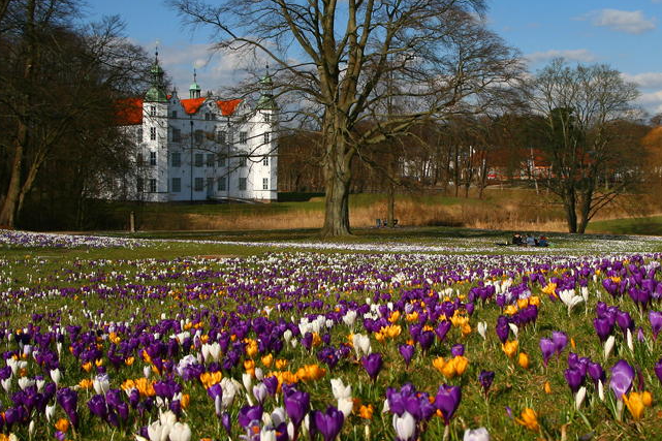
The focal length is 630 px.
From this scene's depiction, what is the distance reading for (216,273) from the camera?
12.7m

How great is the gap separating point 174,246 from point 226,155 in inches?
244

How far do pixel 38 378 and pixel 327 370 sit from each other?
5.77 ft

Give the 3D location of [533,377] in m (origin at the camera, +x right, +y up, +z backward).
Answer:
(1.06, -0.82, -3.19)

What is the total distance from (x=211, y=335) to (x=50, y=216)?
41435mm

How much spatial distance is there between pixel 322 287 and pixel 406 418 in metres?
7.07

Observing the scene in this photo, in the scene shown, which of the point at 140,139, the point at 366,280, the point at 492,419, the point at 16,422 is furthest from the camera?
the point at 140,139

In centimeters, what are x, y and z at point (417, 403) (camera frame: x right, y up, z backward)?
(33, -70, -236)

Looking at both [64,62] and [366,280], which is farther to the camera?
[64,62]

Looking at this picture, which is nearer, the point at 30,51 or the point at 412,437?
the point at 412,437

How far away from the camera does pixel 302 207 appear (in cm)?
6414

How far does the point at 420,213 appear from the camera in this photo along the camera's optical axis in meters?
51.4

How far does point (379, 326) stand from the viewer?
14.3ft

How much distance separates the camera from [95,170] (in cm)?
4108

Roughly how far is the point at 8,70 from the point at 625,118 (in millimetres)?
40817

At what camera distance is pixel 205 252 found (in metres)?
19.2

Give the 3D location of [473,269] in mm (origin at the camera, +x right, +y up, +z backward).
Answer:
(2446, -832, -10544)

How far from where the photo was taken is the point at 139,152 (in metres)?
48.8

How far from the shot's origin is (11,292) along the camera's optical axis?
10.3m

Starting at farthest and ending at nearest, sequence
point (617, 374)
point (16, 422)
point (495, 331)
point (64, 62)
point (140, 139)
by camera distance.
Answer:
point (140, 139)
point (64, 62)
point (495, 331)
point (16, 422)
point (617, 374)

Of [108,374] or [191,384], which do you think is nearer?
[191,384]

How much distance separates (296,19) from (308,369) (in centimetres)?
2594

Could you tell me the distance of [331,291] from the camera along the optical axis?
8.81 metres
